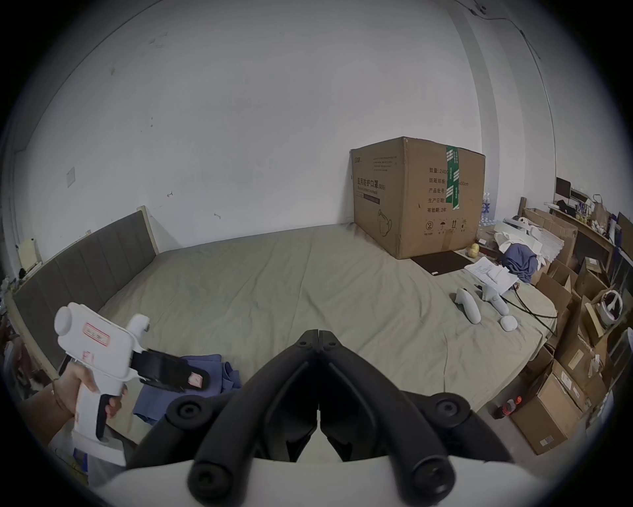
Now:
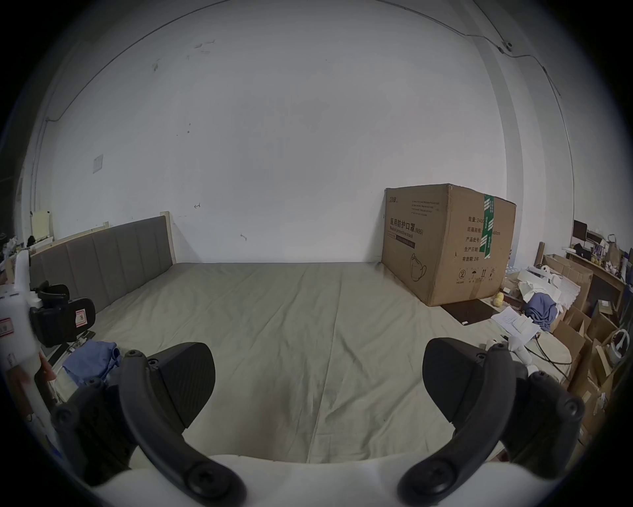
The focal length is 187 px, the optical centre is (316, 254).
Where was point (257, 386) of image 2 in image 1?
[231, 345]
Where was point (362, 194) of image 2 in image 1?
[327, 158]
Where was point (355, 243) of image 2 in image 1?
[325, 206]
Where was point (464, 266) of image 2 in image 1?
[430, 217]
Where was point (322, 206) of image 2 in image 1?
[288, 174]
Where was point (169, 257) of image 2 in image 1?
[152, 248]
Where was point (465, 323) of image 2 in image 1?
[435, 273]
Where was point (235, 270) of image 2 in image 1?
[213, 248]
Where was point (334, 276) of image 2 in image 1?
[305, 240]
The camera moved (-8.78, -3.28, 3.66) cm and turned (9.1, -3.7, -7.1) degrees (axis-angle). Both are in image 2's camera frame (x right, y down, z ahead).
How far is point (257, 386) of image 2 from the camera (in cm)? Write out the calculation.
Match in image 1: (231, 345)
Lens distortion: too large to triangulate
Depth ≈ 34.3 cm
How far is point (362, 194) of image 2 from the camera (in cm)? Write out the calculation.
Match in image 1: (327, 158)
Lens distortion: too large to triangulate
Depth ≈ 113.3 cm
